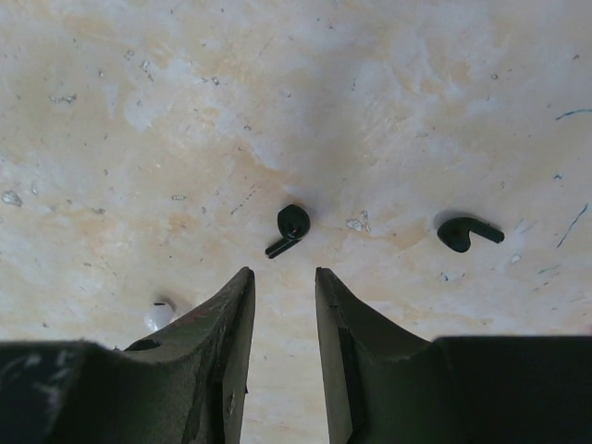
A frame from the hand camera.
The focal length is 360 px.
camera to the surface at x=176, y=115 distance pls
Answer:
0.153 metres.
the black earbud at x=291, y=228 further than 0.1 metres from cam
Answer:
Yes.
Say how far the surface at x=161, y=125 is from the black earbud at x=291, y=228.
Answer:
0.073 metres.
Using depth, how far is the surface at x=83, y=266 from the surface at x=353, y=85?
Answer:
0.170 metres.
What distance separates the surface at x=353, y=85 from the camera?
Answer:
0.143 metres.
